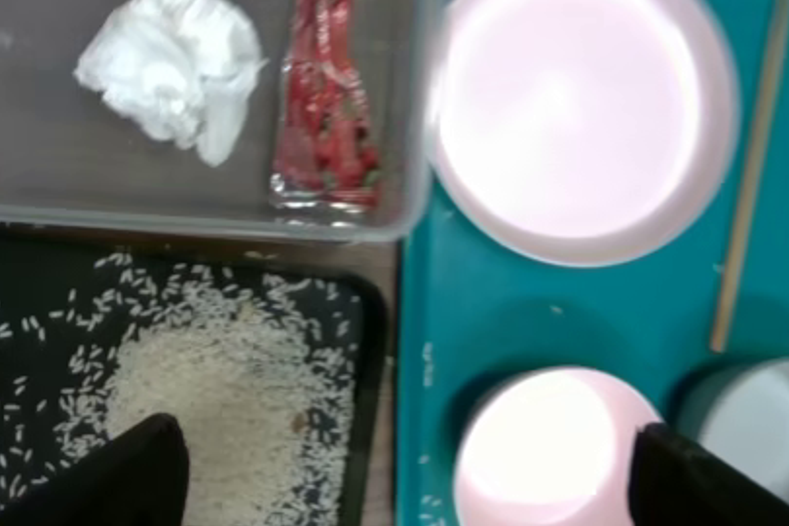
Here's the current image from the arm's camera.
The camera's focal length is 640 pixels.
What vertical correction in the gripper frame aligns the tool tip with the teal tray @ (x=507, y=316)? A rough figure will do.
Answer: down: 14 centimeters
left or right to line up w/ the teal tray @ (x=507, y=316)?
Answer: right
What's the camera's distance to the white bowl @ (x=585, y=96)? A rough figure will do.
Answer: roughly 37 centimeters
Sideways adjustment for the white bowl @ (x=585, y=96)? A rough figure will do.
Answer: right: 10 centimeters
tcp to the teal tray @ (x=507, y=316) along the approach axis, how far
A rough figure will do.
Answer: roughly 24 centimeters
